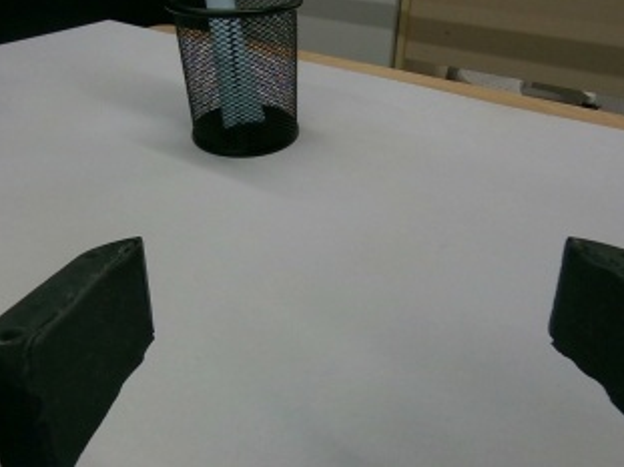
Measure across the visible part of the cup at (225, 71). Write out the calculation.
Real size ≈ 7.6 cm
Endpoints: (183, 71), (295, 71)
Size in the image = 295 − 183 = 112 px
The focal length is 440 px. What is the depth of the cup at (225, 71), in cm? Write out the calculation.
Distance from the camera = focal length × real size / size in the image = 440 × 7.6 / 112 = 29.9 cm
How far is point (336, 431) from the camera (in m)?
0.155
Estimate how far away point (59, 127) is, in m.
0.354
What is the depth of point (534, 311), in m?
0.200
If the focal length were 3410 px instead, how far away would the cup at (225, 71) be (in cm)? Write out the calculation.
Distance from the camera = focal length × real size / size in the image = 3410 × 7.6 / 112 = 231.4 cm
